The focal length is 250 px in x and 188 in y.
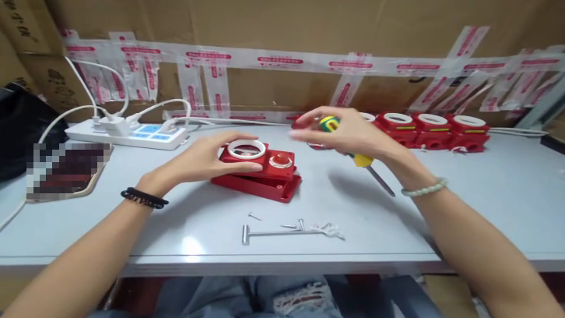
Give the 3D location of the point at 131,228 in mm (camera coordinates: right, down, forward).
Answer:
(-155, 93, 249)

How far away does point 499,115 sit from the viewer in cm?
62.3

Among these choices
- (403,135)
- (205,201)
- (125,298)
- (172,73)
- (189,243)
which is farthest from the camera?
(125,298)

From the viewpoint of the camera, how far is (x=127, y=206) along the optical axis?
252 mm

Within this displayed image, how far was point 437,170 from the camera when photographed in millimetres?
515

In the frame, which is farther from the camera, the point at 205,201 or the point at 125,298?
the point at 125,298

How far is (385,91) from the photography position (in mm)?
526

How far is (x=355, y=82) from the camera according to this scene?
48.5cm

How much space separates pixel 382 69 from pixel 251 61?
249mm

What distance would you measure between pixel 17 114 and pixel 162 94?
0.23m

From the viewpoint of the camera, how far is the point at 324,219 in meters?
0.34

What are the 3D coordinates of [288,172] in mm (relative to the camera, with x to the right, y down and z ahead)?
(8, 24, 348)

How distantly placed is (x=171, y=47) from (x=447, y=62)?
51.3cm

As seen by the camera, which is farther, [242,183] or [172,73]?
[172,73]

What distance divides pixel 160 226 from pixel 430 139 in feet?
1.73

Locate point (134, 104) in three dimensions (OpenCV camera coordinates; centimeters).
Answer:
(-32.7, -15.9, 51.2)

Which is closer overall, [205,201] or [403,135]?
[205,201]

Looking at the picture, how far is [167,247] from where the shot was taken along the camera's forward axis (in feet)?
0.92

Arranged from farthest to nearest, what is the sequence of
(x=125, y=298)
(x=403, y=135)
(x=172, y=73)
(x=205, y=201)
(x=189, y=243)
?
(x=125, y=298) > (x=403, y=135) > (x=172, y=73) > (x=205, y=201) > (x=189, y=243)

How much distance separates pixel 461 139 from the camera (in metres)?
0.51

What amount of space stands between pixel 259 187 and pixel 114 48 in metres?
0.43

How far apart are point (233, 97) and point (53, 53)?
0.33 meters

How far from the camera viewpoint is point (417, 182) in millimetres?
303
